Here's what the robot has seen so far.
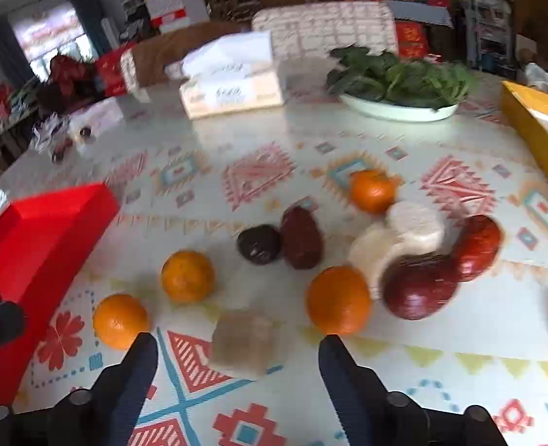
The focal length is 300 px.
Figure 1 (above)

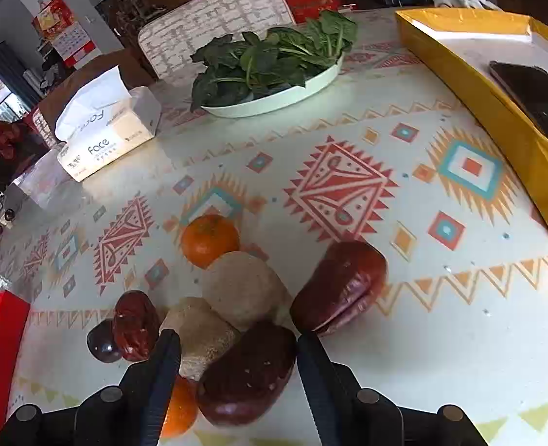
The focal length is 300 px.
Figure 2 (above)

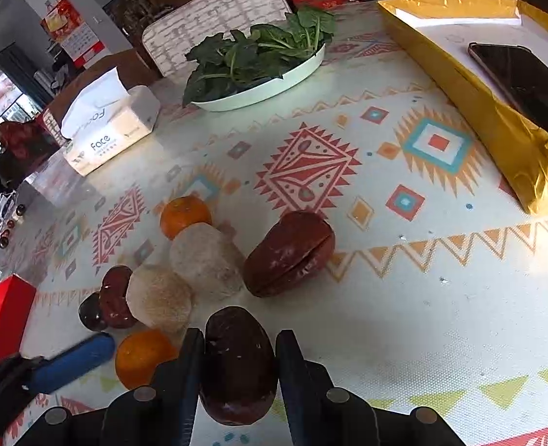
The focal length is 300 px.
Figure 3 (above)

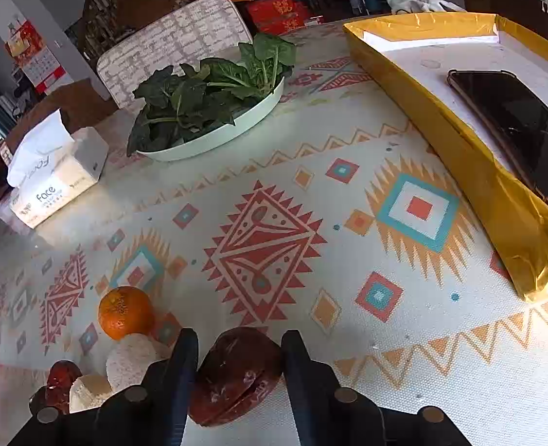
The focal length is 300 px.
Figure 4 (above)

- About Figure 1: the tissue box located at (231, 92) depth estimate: 0.373 m.
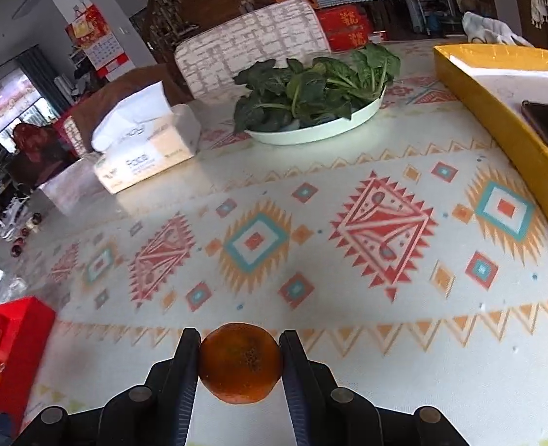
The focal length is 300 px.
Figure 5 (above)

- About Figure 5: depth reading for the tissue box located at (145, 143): 0.333 m.
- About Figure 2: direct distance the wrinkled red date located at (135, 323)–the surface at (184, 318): 0.041 m.
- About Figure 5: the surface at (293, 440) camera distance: 0.111 m.
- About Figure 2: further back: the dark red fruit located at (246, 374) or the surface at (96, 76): The surface at (96, 76).
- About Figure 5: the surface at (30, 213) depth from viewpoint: 0.607 m.
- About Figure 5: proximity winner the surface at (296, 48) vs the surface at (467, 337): The surface at (467, 337).
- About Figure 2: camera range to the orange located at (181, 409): 0.104 m.
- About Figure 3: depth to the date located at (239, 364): 0.097 m.
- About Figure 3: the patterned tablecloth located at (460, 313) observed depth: 0.105 m.
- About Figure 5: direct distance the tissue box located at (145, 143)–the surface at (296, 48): 0.566 m.
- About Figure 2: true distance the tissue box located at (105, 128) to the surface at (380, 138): 0.301 m.
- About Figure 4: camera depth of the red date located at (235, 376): 0.096 m.
